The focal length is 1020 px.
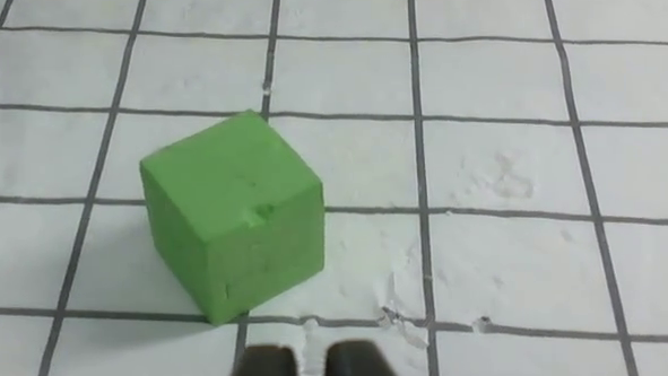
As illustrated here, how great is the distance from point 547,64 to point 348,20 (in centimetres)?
6.8

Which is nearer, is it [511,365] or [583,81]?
[511,365]

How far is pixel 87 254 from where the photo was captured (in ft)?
0.910

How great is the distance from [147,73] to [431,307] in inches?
5.02

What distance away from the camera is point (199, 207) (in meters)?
0.243

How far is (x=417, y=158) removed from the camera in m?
0.307

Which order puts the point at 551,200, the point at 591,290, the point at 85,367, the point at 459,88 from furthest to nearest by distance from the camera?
1. the point at 459,88
2. the point at 551,200
3. the point at 591,290
4. the point at 85,367

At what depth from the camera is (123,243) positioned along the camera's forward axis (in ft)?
0.920

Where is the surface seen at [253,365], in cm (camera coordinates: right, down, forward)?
(-0.8, 1.9, 10.8)

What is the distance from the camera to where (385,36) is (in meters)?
0.348

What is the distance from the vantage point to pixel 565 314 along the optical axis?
0.879 ft

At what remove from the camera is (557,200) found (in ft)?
0.972

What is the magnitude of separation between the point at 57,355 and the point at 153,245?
0.136ft

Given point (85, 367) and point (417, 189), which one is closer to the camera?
point (85, 367)

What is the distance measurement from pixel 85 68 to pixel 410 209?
0.121 m

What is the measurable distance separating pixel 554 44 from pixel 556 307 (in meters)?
0.112

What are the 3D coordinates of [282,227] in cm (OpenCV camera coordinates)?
(-1.3, 1.0, 25.0)

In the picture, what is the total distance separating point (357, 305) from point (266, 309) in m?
0.024

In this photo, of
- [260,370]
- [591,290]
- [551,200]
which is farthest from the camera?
[551,200]

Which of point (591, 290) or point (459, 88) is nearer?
point (591, 290)

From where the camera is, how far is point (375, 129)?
1.035 feet

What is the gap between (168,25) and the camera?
0.352 meters

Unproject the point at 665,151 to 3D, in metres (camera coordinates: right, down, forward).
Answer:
(0.098, -0.011, 0.311)
